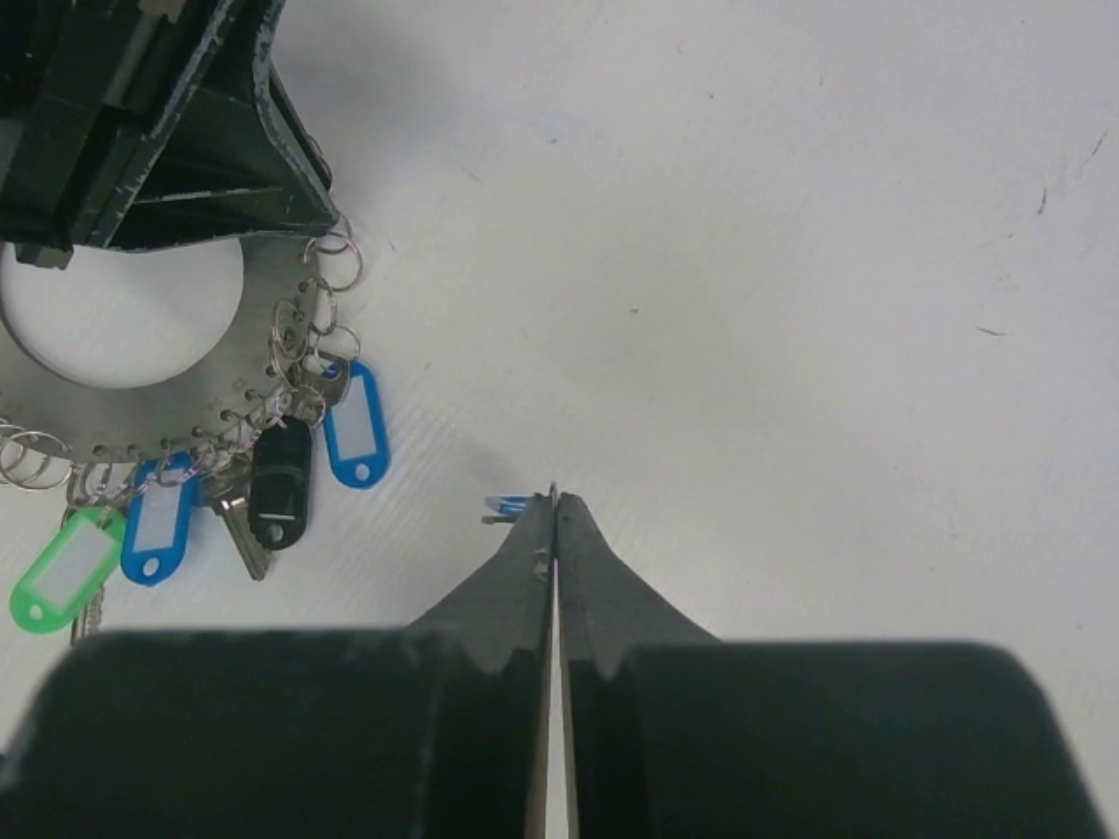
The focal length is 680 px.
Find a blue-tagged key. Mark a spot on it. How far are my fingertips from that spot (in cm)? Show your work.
Where the fingertips would meet: pixel (555, 509), depth: about 14.9 cm
Blue-tagged key: pixel (158, 532), depth: about 23.9 cm
Forward = object depth - fingertip depth = 23.9 - 14.9 = 9.0 cm
Right of the fingertips: about -14.1 cm
Down from the fingertips: about 1.9 cm
Total distance = sqrt(forward^2 + right^2 + down^2) = sqrt(9.0^2 + (-14.1)^2 + 1.9^2) = 16.8 cm
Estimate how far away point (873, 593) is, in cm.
28.2
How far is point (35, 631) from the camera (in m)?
0.237
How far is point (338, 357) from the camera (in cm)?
26.2
